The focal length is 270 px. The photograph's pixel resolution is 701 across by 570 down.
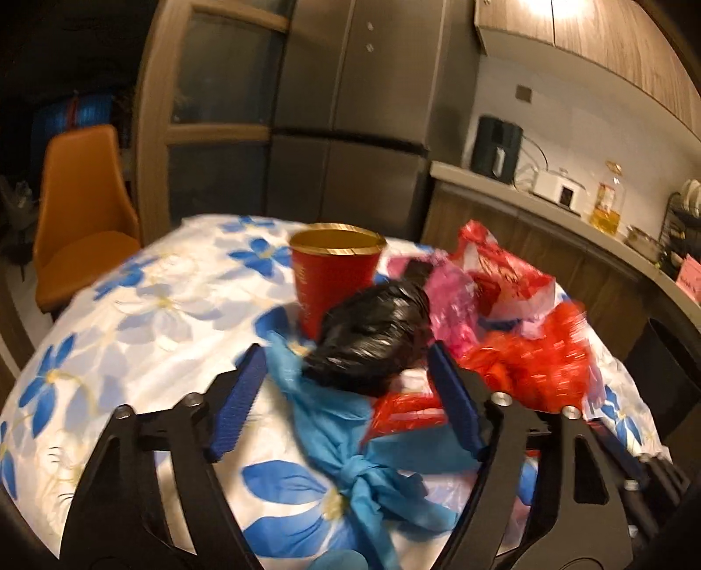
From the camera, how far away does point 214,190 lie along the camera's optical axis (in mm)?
1004

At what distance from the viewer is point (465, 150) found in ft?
3.90

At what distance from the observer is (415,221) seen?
0.90m

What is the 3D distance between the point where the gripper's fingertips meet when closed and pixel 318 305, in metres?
0.07

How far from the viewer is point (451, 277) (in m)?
0.20

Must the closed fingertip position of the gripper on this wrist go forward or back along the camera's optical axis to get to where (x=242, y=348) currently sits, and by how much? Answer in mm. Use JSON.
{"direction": "forward", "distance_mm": 59}

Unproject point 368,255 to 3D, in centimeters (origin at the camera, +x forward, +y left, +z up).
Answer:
(18.3, -1.4, 1.7)

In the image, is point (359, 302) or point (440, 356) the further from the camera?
point (359, 302)

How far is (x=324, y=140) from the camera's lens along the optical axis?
0.90 metres

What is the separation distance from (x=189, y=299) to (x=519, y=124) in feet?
4.95

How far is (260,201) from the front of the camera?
4.007 feet

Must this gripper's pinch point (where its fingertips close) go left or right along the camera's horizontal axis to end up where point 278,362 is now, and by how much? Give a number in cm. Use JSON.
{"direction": "left", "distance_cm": 4.2}

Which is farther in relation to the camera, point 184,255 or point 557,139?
point 557,139

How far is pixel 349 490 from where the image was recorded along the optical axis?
103 mm

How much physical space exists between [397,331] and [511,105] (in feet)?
4.88

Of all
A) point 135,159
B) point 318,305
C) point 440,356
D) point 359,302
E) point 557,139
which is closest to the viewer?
point 440,356

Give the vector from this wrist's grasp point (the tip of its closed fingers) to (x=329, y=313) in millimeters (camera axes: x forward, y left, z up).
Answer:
(20, 10, 15)

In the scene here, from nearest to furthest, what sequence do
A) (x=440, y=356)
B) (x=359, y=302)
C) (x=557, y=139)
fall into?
1. (x=440, y=356)
2. (x=359, y=302)
3. (x=557, y=139)

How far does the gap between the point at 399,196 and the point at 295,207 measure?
473 mm

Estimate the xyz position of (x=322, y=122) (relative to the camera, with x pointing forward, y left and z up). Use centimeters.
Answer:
(87.4, 9.4, 58.8)

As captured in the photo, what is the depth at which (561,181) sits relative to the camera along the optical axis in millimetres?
757

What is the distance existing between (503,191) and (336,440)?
0.88m

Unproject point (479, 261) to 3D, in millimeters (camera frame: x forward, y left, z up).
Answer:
(243, -131, 18)

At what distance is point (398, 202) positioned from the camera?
2.747 feet

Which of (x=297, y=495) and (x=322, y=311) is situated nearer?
(x=297, y=495)

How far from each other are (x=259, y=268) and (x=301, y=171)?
0.82 metres

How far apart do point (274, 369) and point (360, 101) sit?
2.971ft
